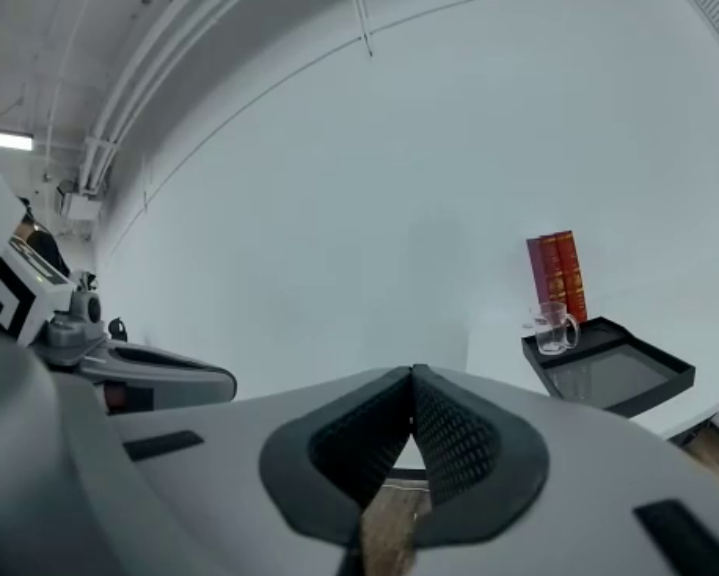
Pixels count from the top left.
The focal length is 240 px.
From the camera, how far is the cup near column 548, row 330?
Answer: 40.0 cm.
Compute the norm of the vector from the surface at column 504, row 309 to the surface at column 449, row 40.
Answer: 110.0 cm.
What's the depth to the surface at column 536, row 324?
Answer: 42.2 cm.
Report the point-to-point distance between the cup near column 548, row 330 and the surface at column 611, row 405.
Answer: 21.6 cm.
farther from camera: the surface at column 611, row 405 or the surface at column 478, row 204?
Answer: The surface at column 478, row 204.
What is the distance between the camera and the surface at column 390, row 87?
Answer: 74.5 cm.
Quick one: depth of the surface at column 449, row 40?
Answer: 59.4 cm.
